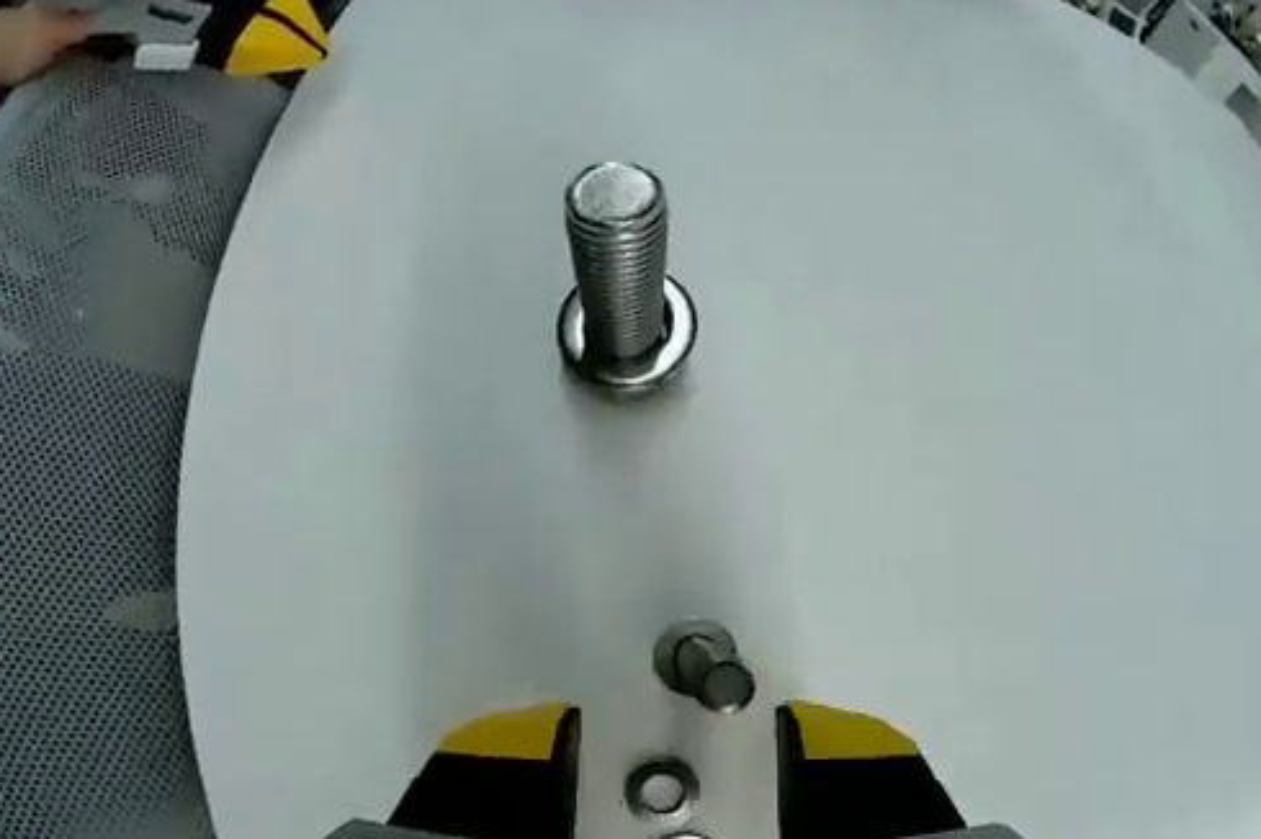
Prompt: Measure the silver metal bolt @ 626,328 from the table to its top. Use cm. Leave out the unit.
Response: 7

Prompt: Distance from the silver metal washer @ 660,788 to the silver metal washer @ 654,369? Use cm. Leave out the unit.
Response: 11

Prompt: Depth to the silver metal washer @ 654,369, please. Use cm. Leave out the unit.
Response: 14

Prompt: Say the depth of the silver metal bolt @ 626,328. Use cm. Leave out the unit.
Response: 12

